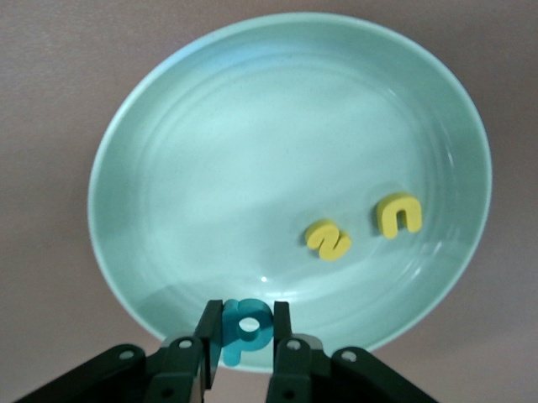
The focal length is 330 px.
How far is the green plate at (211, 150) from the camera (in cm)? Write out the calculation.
True size ≈ 18.8 cm
Edge pixels: (93, 164), (490, 197)
Apparent size = √((490 − 93)² + (197 − 164)²) = 398 px
Distance = focal length × true size / apparent size = 330 × 18.8 / 398 = 15.6 cm
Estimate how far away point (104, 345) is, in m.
0.222
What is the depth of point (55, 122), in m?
0.156
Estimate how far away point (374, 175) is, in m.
0.177
